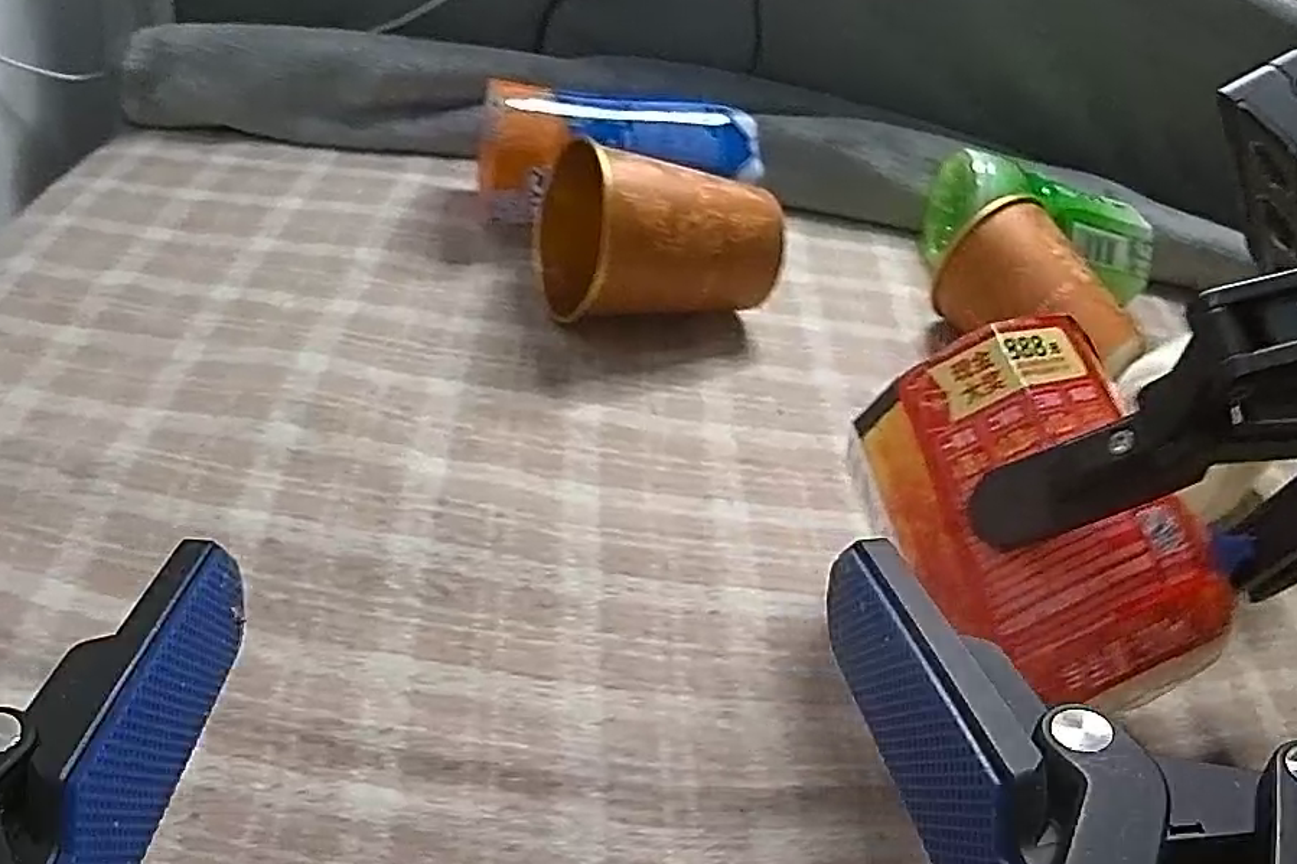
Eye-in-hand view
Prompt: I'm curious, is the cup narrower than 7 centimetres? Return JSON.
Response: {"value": true}

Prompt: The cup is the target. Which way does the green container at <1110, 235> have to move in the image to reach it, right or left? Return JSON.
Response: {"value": "left"}

